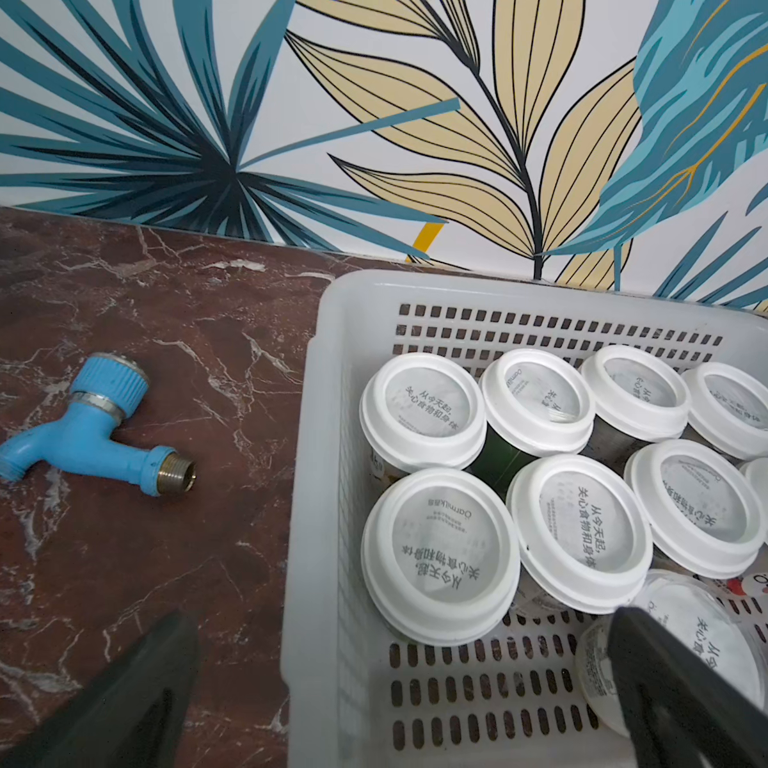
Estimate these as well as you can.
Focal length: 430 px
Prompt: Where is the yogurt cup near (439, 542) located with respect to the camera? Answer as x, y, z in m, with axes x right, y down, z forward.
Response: [0.017, 0.069, 0.197]

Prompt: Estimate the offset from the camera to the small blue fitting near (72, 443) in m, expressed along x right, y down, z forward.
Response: [-0.191, 0.034, 0.249]

